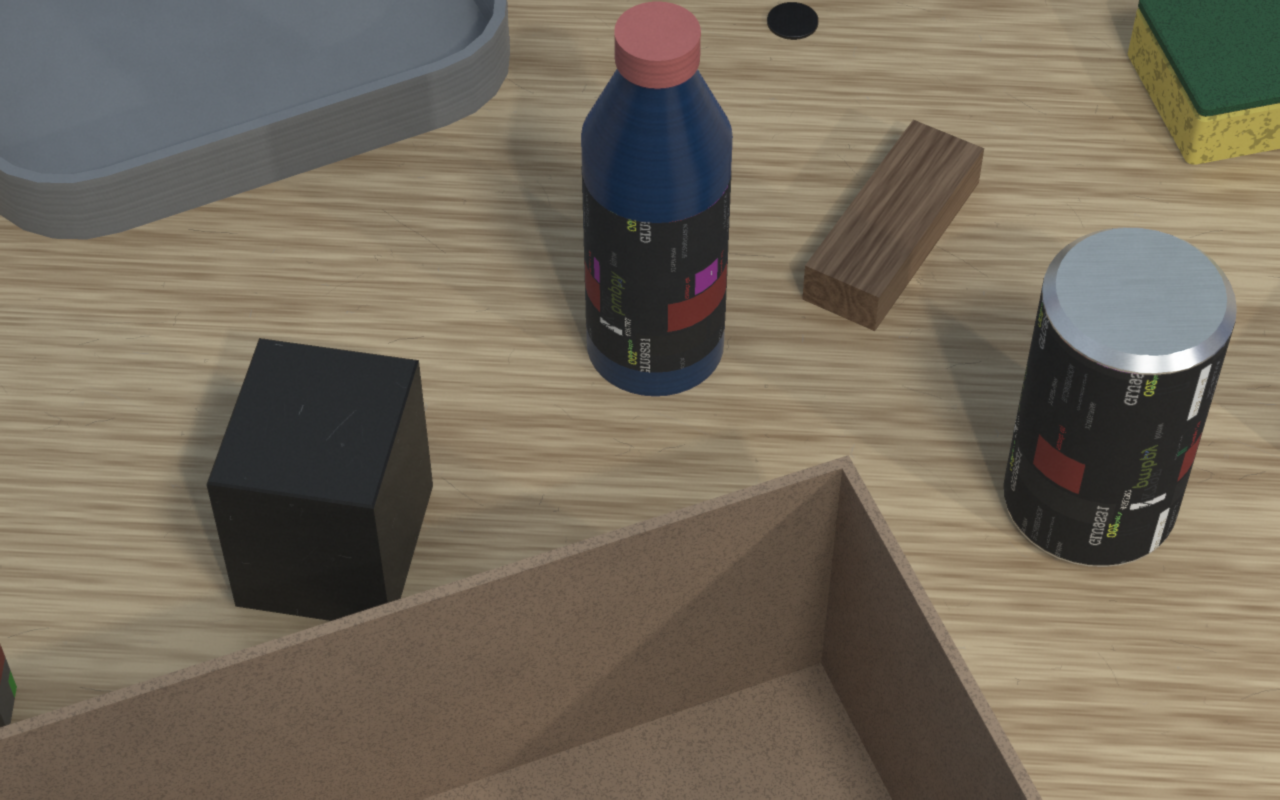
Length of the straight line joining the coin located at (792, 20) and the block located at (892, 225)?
Approx. 14.7cm.
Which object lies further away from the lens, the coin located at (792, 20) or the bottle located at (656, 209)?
The coin.
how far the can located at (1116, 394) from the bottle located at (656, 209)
Approx. 17.6cm.
